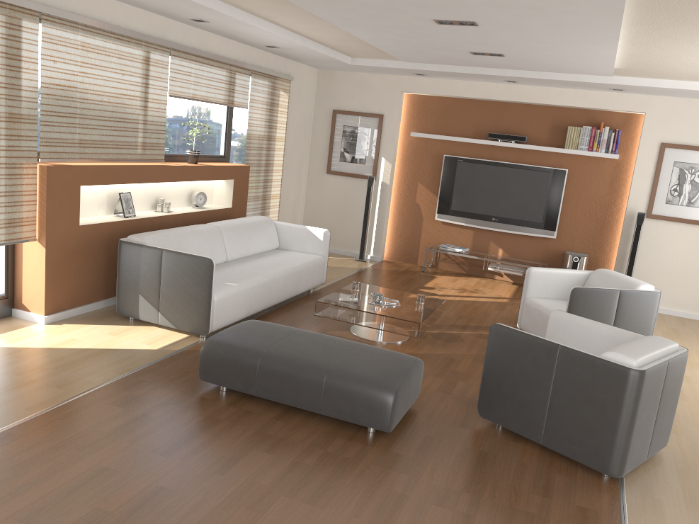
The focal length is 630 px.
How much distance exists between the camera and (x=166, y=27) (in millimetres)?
5666

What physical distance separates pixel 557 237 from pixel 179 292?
519 centimetres

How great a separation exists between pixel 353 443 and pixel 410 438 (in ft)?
1.17

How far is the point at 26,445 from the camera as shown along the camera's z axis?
10.2ft

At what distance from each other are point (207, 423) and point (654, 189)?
6.07m

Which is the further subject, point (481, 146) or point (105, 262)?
point (481, 146)

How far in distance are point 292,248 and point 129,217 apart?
6.04ft

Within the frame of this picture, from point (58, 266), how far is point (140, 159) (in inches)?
50.5

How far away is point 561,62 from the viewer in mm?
5613

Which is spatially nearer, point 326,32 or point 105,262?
point 105,262

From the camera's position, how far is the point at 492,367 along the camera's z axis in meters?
3.81

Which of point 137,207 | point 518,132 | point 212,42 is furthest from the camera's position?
point 518,132

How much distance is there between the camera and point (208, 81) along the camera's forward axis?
637cm

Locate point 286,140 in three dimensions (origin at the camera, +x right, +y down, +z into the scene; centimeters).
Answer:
(-82, -158, 819)

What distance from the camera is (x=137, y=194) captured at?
5923 millimetres

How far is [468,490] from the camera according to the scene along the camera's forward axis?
10.3 ft

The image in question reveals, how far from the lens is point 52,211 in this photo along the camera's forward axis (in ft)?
15.4

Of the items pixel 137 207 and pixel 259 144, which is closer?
pixel 137 207

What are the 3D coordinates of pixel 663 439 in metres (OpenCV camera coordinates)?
(1.85, 1.05, 3.68)

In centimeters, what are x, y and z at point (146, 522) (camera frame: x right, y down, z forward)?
(-84, 108, 261)

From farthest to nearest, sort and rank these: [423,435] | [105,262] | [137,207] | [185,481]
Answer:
1. [137,207]
2. [105,262]
3. [423,435]
4. [185,481]

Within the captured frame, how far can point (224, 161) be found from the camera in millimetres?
7305

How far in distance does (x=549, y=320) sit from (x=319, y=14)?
2763 millimetres
